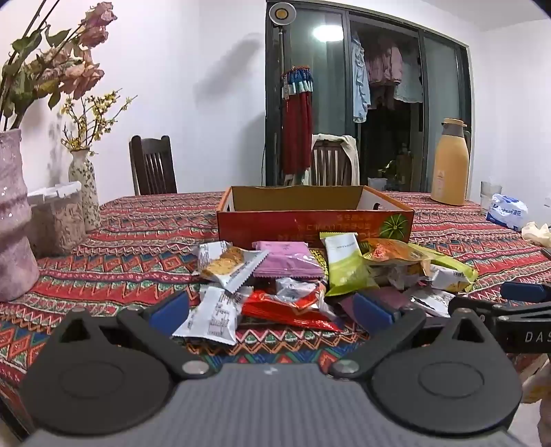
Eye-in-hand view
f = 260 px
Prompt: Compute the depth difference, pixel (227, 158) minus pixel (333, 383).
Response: 1.957 m

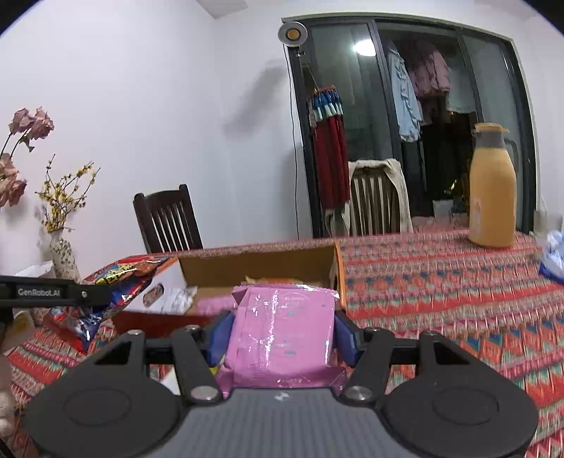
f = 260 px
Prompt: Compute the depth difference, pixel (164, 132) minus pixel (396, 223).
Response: -0.474 m

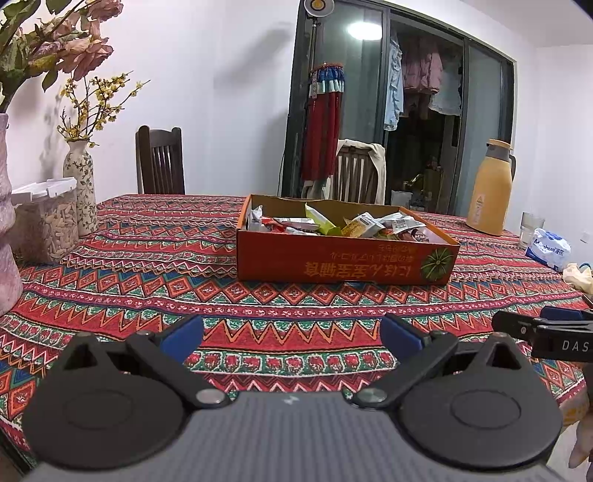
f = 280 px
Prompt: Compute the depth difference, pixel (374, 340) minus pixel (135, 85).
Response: -0.438 m

